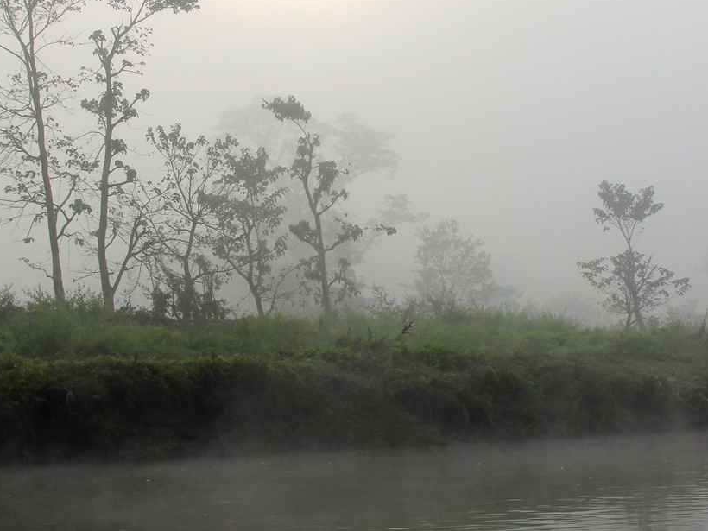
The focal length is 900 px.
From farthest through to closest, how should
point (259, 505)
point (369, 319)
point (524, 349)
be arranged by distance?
point (369, 319) > point (524, 349) > point (259, 505)

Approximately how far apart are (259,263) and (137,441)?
12996mm

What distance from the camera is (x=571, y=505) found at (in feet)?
18.0

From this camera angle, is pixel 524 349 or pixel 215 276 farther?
pixel 215 276

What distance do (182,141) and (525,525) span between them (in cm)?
1863

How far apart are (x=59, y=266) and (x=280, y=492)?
14207 millimetres

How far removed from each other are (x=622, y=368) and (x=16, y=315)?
9.79 meters

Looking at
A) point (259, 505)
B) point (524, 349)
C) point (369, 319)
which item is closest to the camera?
point (259, 505)

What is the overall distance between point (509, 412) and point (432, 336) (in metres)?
4.38

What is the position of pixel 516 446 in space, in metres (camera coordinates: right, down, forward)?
(1.91, 2.14, 11.08)

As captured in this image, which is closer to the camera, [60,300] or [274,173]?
[60,300]

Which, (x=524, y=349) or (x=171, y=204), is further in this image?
(x=171, y=204)

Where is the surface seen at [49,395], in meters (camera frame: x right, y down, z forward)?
(-3.37, 1.43, 9.78)

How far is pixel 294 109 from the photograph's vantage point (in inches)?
939

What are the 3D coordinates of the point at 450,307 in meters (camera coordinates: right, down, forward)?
(2.29, 1.00, 22.18)

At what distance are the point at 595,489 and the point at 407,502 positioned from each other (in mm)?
1425

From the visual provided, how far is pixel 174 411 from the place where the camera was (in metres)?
10.3

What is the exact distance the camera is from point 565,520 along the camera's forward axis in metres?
4.85

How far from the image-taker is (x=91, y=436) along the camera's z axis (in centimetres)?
971

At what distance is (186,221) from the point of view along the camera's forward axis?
22067 mm

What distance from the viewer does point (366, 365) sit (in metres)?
12.2

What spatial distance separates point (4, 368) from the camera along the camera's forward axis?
10.3 m

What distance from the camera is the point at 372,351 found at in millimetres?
12646
